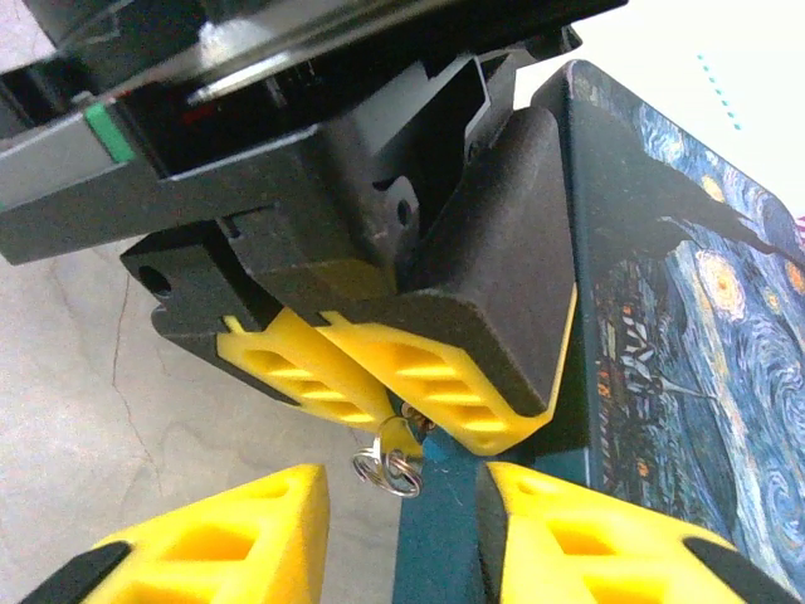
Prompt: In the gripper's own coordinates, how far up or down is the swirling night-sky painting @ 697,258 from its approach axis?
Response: Up: 2.0 centimetres.

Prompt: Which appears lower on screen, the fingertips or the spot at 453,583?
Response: The spot at 453,583.

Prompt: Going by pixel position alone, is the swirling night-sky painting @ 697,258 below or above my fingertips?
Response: Above.

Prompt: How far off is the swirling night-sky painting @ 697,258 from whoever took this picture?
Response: 14.7 centimetres.

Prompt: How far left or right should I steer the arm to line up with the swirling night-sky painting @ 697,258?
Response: Right: 8.8 centimetres.

